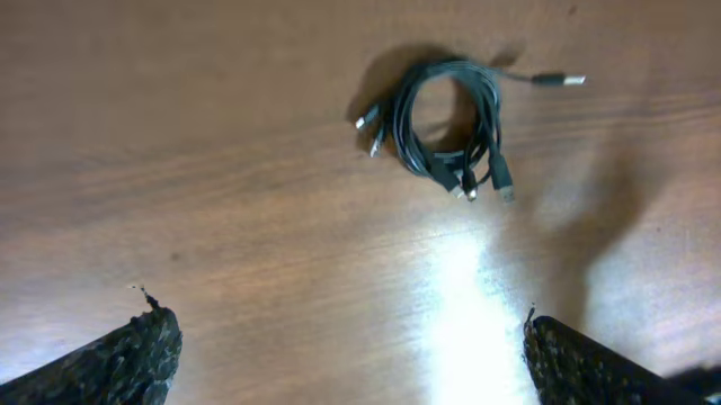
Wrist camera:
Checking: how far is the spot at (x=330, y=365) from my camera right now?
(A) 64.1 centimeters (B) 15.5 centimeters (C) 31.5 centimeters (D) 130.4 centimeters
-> C
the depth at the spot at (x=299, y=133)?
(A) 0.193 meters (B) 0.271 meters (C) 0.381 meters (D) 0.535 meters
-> B
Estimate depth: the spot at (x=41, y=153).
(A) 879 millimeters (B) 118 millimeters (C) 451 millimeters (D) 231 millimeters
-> D
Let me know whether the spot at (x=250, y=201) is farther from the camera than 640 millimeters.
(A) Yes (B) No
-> B
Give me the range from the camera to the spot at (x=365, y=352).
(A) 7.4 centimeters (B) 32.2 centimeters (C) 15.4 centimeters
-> B
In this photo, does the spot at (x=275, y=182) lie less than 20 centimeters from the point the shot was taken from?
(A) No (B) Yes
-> A
